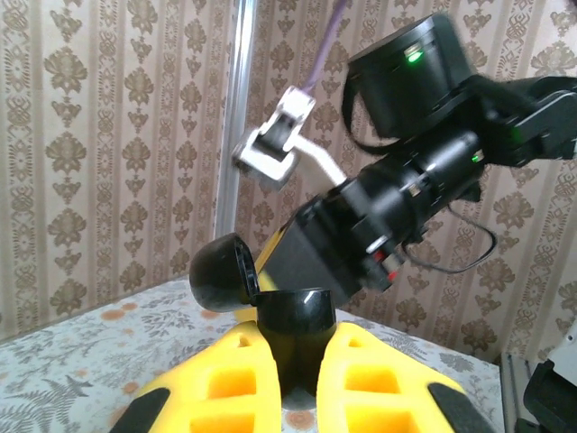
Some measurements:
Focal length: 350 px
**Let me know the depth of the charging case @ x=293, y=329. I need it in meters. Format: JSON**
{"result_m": 0.082}

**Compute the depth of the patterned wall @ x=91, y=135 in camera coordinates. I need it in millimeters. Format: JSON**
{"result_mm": 637}

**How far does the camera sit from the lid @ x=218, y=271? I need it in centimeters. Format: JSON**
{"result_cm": 8.7}

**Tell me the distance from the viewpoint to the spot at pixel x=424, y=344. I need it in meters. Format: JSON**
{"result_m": 0.708}

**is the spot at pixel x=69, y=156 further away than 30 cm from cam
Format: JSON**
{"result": true}

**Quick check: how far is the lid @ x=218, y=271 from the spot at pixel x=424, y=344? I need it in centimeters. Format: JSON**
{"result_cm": 72.7}

